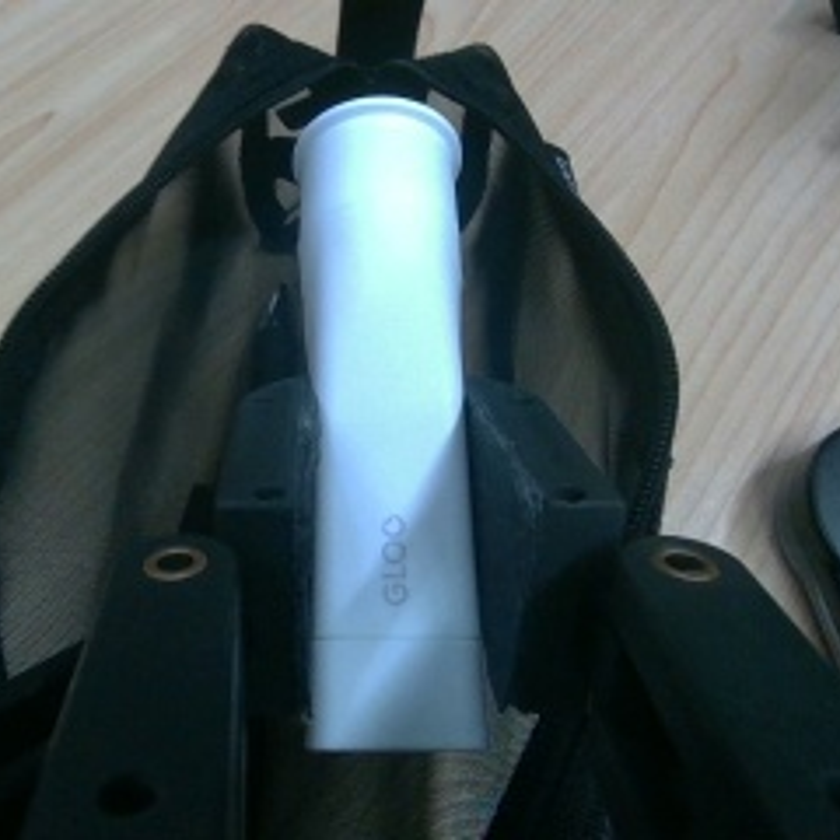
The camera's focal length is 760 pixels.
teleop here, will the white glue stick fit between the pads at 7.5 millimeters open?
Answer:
No.
